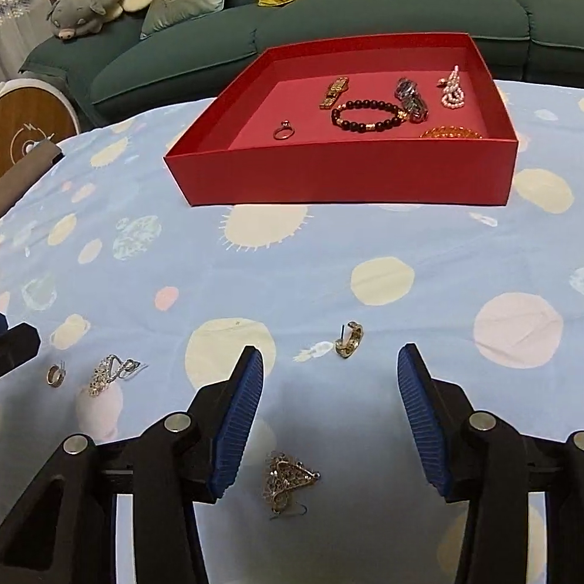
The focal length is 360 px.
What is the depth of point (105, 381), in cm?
18.4
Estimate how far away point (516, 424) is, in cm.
13.0
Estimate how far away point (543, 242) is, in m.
0.19
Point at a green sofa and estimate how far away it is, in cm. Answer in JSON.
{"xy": [445, 19], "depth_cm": 68.0}
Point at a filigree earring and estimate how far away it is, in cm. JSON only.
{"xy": [285, 479], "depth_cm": 13.6}
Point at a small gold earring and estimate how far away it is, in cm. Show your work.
Pixel: (353, 340)
Opposite edges: (341, 357), (356, 322)
Size in pixels = sqrt((356 - 341)**2 + (357 - 322)**2) = 38 px
True size ~ 1.9 cm
Depth = focal length * true size / size in pixels = 360 * 1.9 / 38 = 18.0 cm
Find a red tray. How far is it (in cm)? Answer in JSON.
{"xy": [345, 177], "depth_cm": 22.2}
